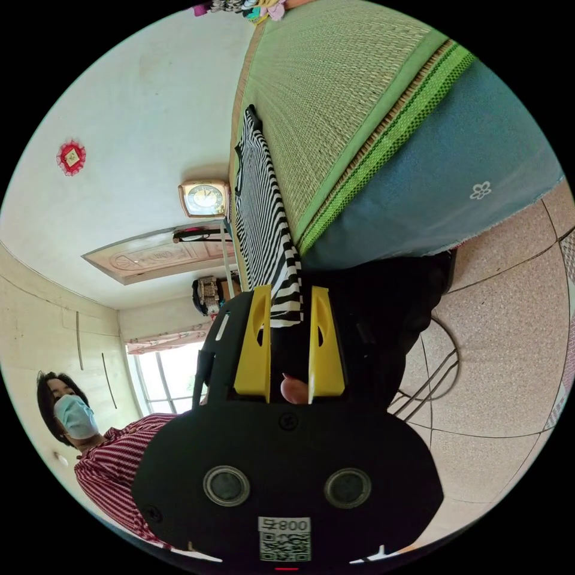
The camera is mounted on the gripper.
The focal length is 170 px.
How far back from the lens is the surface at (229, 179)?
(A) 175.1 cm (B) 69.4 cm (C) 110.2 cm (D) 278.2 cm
C
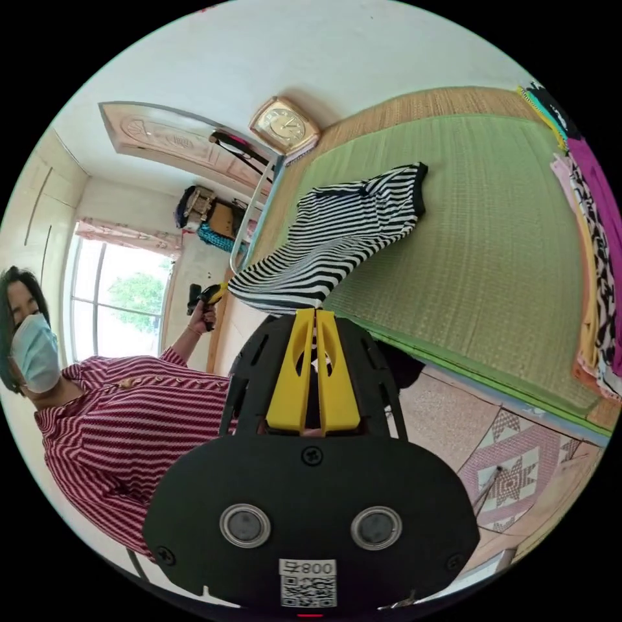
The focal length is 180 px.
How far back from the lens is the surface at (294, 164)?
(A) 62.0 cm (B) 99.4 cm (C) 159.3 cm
B
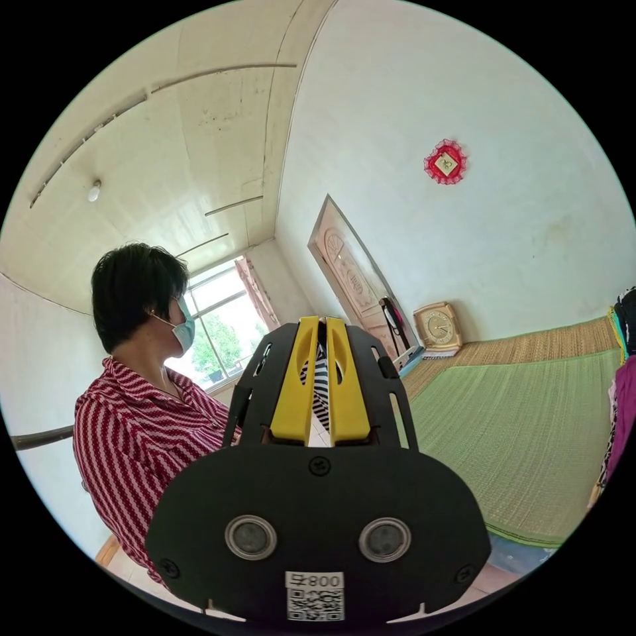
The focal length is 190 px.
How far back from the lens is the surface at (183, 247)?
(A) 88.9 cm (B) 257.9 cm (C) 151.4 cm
B
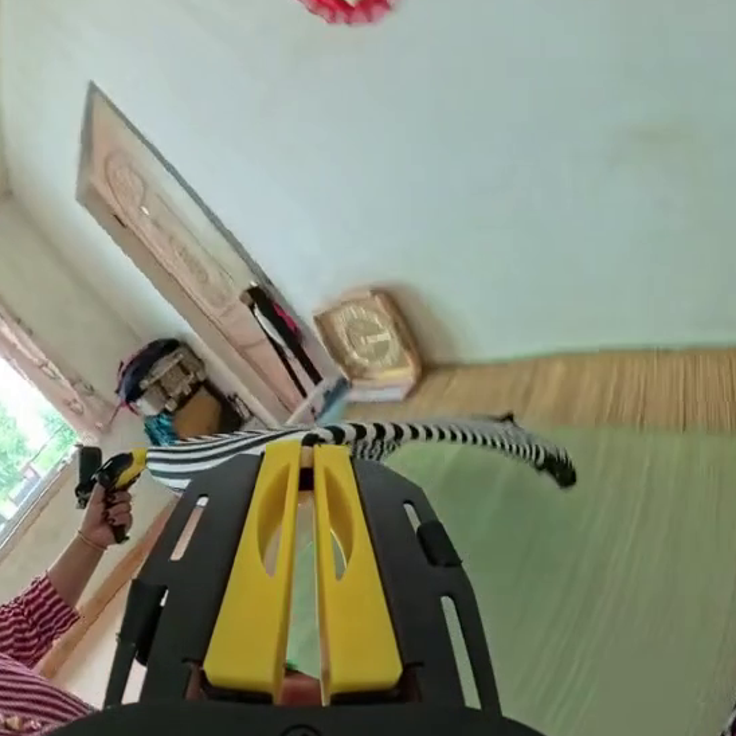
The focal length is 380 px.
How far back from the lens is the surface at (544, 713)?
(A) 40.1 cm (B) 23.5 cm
A
